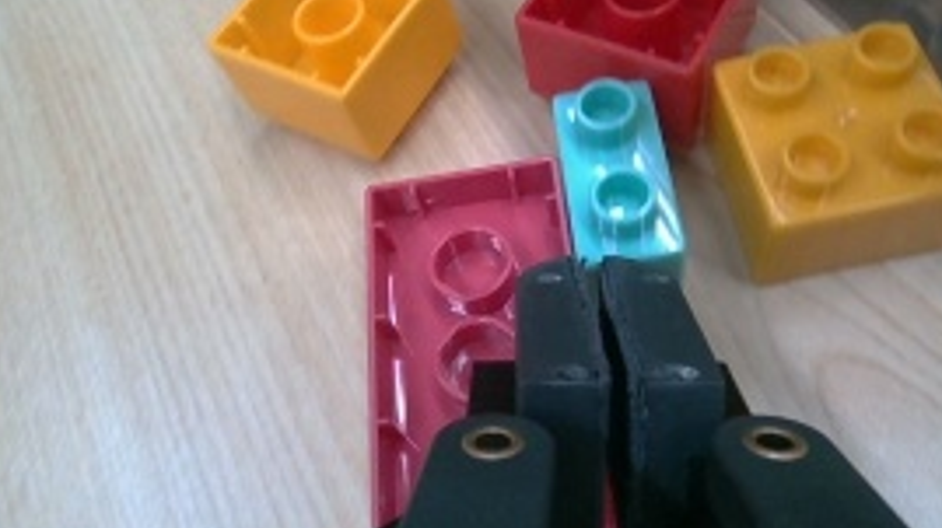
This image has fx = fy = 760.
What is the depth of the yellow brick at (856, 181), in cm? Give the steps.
True span ≈ 3.4 cm
Endpoints: (825, 41), (874, 259)
Apparent span = √((874 − 825)² + (259 − 41)²) = 223 px
Distance = focal length × true span / apparent span = 760 × 3.4 / 223 = 11.6 cm
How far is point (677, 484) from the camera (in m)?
0.07
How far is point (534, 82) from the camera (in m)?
0.14
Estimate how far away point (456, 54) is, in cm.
14.6
